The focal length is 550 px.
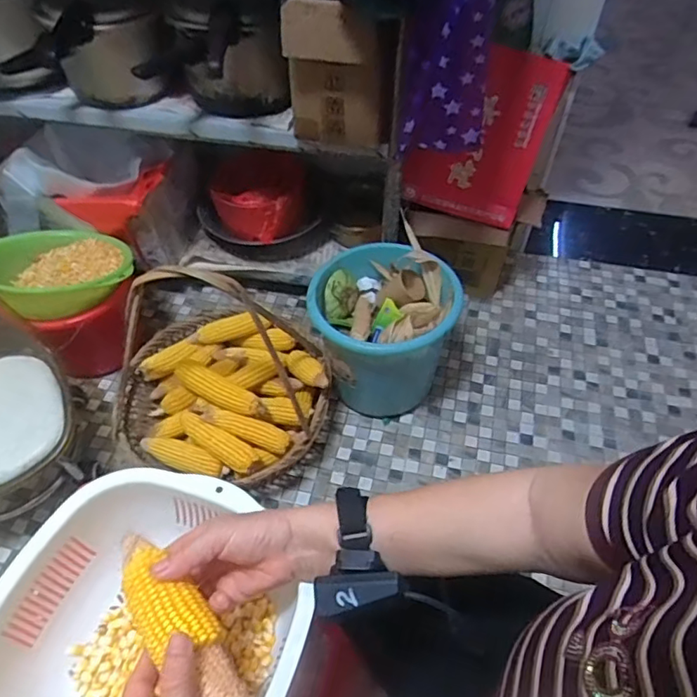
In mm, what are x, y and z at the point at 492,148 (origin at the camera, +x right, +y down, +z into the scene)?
(302, -417, 1174)

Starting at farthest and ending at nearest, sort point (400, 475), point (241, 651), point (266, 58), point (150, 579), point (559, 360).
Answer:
point (559, 360) → point (400, 475) → point (266, 58) → point (241, 651) → point (150, 579)

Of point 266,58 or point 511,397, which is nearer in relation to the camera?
point 266,58

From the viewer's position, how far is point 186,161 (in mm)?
1212

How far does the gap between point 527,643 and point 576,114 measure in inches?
72.77

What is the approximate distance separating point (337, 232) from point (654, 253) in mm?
835

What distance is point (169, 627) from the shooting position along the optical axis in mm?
410

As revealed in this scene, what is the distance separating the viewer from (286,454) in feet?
3.417

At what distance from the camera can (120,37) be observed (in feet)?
3.286

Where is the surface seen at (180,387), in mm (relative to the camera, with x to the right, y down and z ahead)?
(-354, 84, 1167)

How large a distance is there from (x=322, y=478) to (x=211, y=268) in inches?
23.09

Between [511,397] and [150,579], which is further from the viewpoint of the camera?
[511,397]

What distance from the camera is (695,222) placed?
1535mm

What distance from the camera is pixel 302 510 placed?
1.510ft

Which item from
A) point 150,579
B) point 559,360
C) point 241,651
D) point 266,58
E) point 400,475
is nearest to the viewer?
point 150,579

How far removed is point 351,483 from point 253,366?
31.4cm

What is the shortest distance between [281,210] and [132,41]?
42.3 centimetres

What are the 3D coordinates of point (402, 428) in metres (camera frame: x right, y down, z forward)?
(0.117, 0.173, 1.189)

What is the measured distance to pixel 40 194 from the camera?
1.195 meters

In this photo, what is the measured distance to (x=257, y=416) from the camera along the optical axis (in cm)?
106.3

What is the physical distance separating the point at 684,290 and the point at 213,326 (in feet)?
3.757

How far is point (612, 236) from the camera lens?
4.933ft

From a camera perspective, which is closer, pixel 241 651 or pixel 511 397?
pixel 241 651
